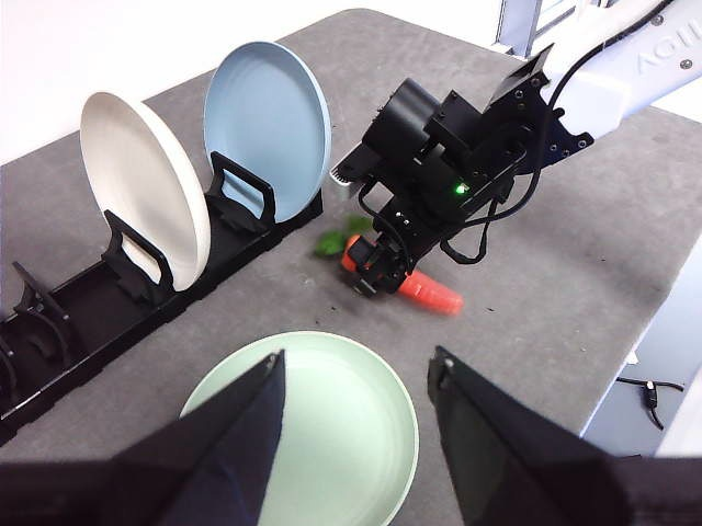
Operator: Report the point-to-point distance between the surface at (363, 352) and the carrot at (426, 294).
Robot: 4.1 in
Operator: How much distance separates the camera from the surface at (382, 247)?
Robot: 18.7 in
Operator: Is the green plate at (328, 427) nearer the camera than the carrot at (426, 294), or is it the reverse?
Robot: The green plate
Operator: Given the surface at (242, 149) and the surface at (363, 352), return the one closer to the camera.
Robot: The surface at (363, 352)
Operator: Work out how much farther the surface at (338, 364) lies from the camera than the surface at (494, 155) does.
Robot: 3.8 in
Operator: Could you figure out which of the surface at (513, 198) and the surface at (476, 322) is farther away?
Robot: The surface at (513, 198)
